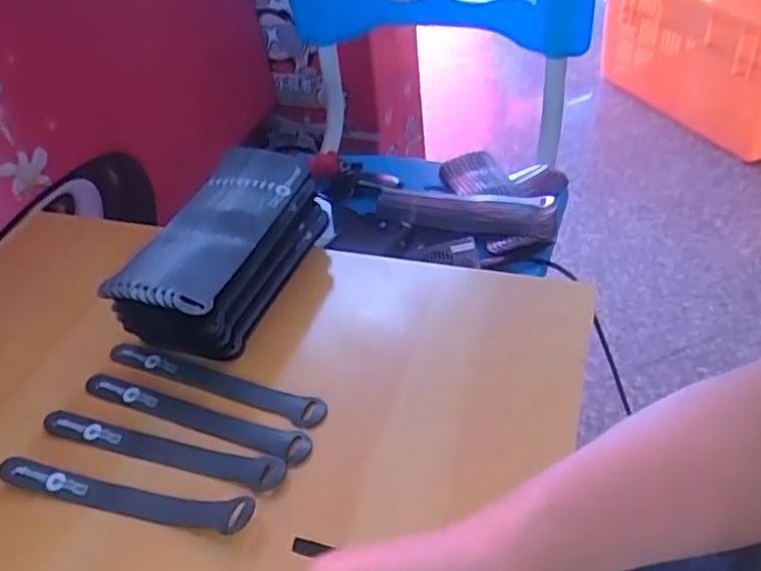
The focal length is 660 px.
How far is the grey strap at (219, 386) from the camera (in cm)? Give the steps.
Edges: (111, 353), (325, 417)
Actual size ≈ 17.1 cm
Size in pixels = √((325 − 111)² + (417 − 353)²) = 223 px
Depth = focal length × actual size / size in pixels = 660 × 17.1 / 223 = 50.6 cm
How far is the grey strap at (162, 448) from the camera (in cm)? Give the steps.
Edges: (43, 425), (283, 479)
Actual size ≈ 17.4 cm
Size in pixels = √((283 − 43)² + (479 − 425)²) = 246 px
Depth = focal length × actual size / size in pixels = 660 × 17.4 / 246 = 46.7 cm
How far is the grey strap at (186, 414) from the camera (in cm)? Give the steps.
Edges: (88, 379), (310, 454)
Actual size ≈ 17.1 cm
Size in pixels = √((310 − 88)² + (454 − 379)²) = 234 px
Depth = focal length × actual size / size in pixels = 660 × 17.1 / 234 = 48.2 cm
